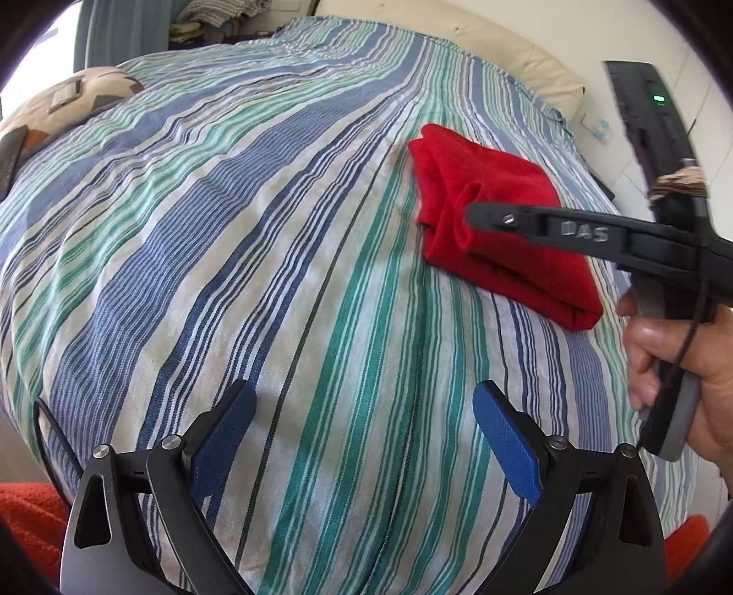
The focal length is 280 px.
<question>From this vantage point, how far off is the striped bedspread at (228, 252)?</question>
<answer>15.0 centimetres</answer>
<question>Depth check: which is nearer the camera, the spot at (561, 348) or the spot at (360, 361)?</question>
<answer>the spot at (360, 361)</answer>
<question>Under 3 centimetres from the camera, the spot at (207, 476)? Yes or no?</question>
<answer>no</answer>
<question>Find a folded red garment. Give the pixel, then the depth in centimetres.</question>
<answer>(504, 182), 23.7 centimetres</answer>
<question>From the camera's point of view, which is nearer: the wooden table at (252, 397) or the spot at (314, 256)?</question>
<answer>wooden table not found</answer>
